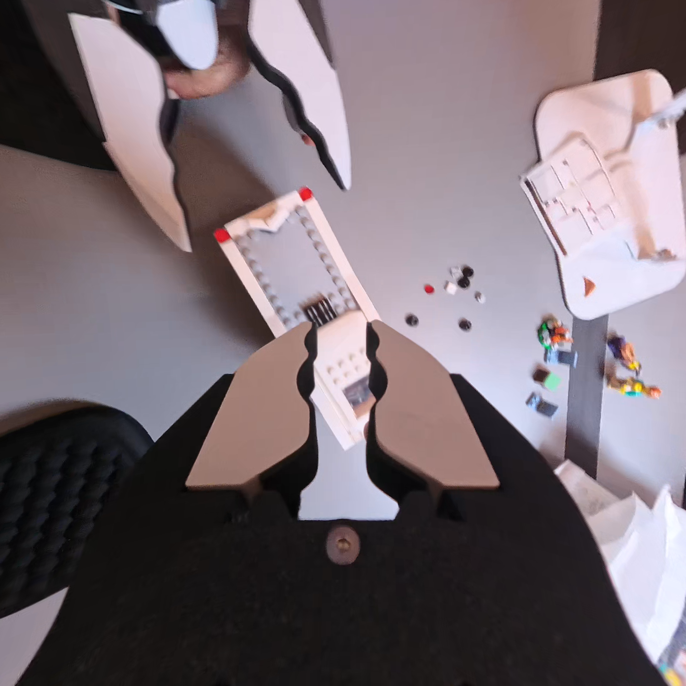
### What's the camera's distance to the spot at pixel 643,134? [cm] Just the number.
29.5

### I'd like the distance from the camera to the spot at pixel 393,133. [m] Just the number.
0.254

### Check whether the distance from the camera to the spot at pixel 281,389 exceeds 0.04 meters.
yes

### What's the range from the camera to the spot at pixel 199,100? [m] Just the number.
0.222

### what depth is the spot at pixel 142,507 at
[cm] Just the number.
5.9

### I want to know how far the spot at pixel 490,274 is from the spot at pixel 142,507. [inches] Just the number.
12.4

